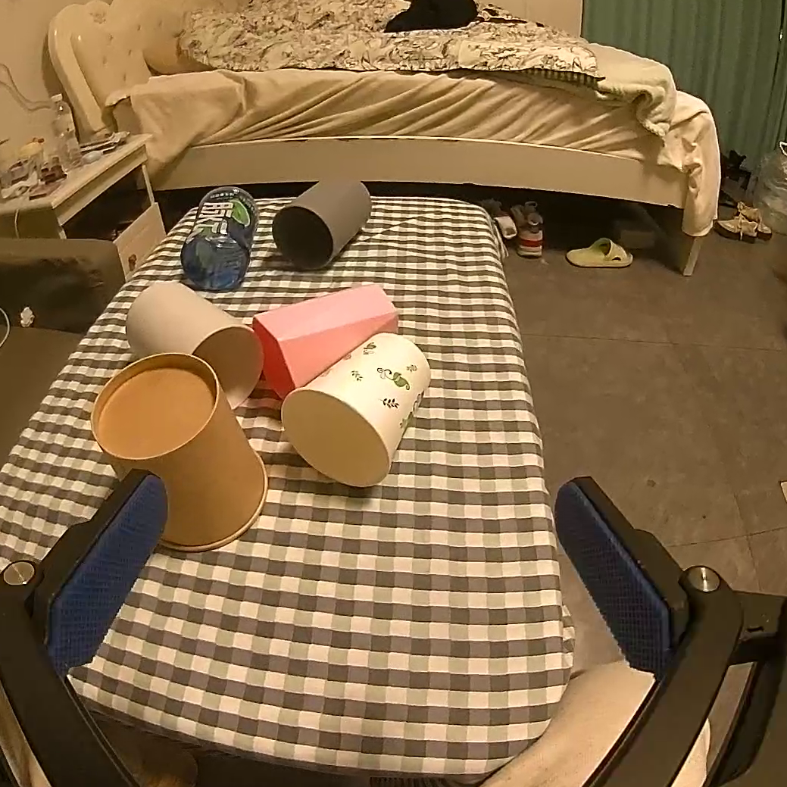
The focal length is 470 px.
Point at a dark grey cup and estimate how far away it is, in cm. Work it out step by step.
Pixel: (321, 221)
Edge pixels: (299, 195), (345, 246)
Size in the image = sqrt((345 - 299)^2 + (246 - 195)^2) = 69 px
Real size ≈ 6.7 cm
Distance = focal length * real size / size in the image = 470 * 6.7 / 69 = 45.6 cm
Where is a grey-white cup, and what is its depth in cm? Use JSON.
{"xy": [196, 328], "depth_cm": 28.9}
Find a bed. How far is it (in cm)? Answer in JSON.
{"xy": [403, 89], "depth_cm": 114.3}
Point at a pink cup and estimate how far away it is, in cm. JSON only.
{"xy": [326, 328], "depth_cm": 30.8}
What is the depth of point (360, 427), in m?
0.241
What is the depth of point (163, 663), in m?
0.186
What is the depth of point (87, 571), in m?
0.066
